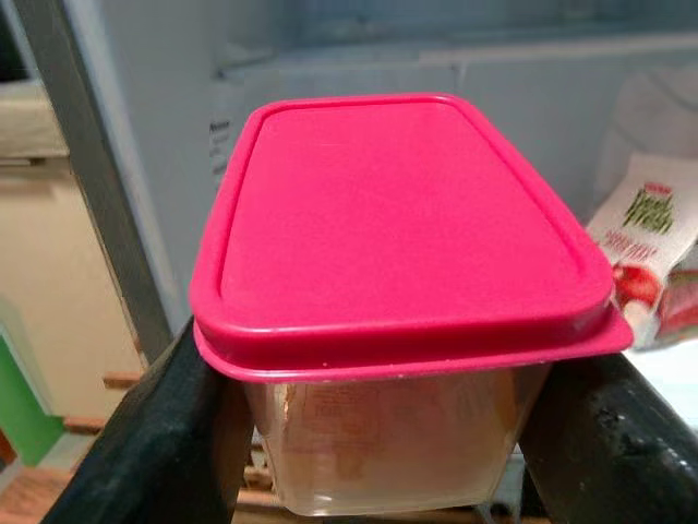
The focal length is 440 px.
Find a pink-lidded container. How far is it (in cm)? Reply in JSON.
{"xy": [394, 281], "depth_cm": 6.3}
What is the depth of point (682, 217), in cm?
27.0
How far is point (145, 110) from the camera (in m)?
0.21
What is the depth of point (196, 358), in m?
0.07
